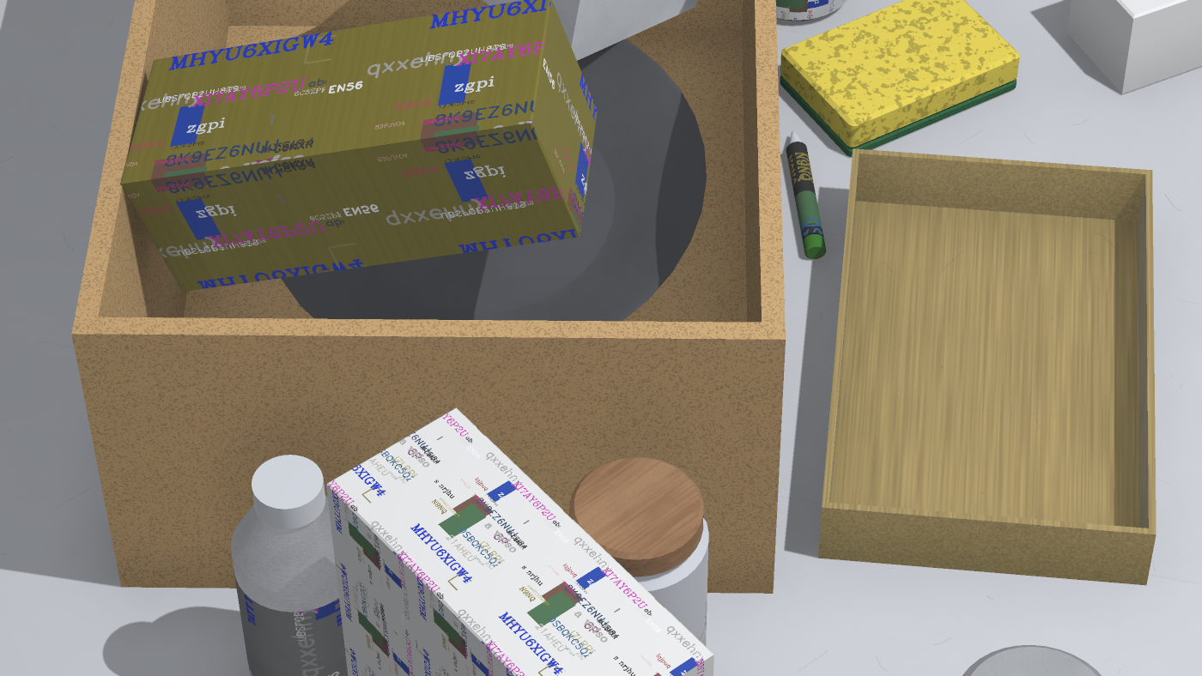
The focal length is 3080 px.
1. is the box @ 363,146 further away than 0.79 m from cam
Yes.
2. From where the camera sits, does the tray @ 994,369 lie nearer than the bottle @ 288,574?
No.
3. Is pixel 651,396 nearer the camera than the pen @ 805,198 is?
Yes.
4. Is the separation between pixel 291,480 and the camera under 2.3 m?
Yes.
